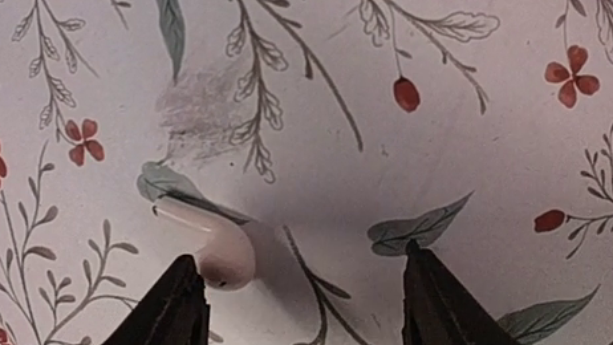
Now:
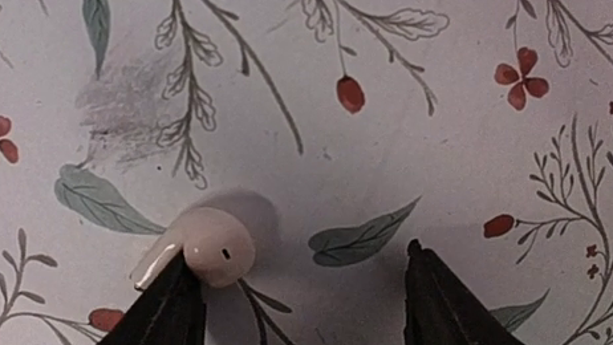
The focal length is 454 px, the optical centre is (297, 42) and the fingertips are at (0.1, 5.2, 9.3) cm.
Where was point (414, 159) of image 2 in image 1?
[467, 156]
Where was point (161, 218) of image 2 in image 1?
[233, 209]
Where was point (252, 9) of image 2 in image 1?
[314, 18]
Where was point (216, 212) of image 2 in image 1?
[282, 204]
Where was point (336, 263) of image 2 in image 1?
[393, 253]
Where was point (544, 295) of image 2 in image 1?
[594, 291]
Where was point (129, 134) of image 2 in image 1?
[204, 134]
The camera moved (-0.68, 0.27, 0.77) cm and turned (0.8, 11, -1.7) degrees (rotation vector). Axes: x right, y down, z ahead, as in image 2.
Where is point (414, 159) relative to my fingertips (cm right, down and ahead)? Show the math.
In image 1: (467, 156)
Lens distortion: too large to triangulate
Depth by eye ≈ 9.7 cm
Right of the camera = (x - centre x) · depth / focal length = (414 - 297) · 9.7 / 454 = 2.5 cm
Down from the camera = (y - centre y) · depth / focal length = (159 - 42) · 9.7 / 454 = 2.5 cm
From the fingertips = (right, down, depth) - fingertips = (2.5, 2.5, 9.7) - (0.1, 5.2, 9.3) = (2.4, -2.7, 0.4) cm
Between the fingers? no
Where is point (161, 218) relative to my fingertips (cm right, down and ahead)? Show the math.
In image 1: (233, 209)
Lens distortion: too large to triangulate
Depth by eye ≈ 9.6 cm
Right of the camera ≈ -3.2 cm
Down from the camera ≈ 4.1 cm
From the fingertips = (right, down, depth) - fingertips = (-3.2, 4.1, 9.6) - (0.1, 5.2, 9.3) = (-3.3, -1.1, 0.3) cm
Between the fingers? maybe
